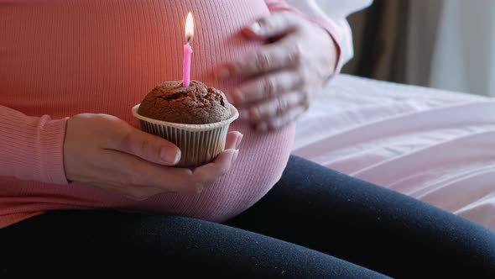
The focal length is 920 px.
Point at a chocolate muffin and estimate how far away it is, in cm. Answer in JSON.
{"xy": [185, 103], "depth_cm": 63.6}
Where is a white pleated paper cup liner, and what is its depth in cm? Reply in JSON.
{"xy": [190, 137], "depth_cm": 64.0}
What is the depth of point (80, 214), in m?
0.736
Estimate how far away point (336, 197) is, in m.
0.862
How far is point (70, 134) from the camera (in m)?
0.681
